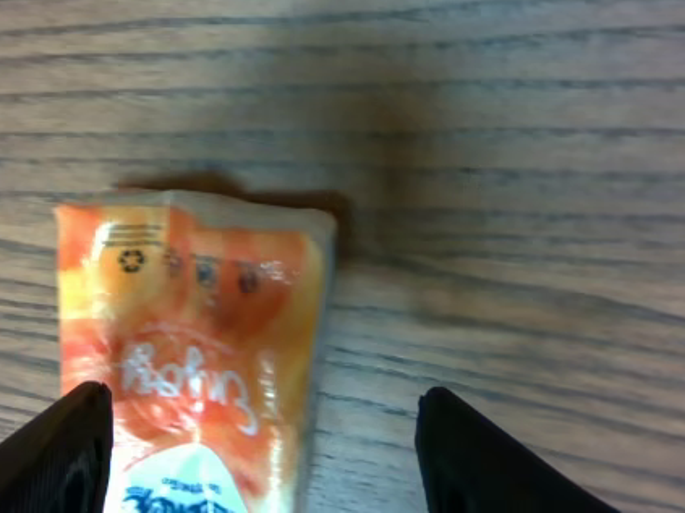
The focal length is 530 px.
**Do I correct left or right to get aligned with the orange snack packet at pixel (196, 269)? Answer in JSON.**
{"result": "left"}

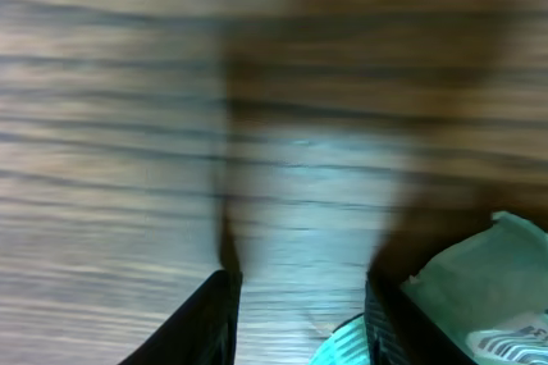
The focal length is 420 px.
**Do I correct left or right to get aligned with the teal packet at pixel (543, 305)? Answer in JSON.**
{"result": "right"}

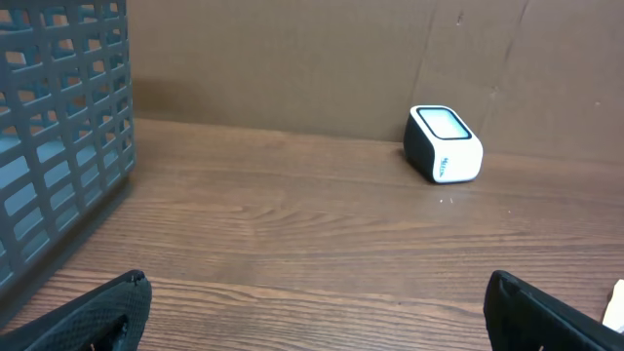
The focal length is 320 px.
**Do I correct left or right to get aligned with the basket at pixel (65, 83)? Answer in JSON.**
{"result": "left"}

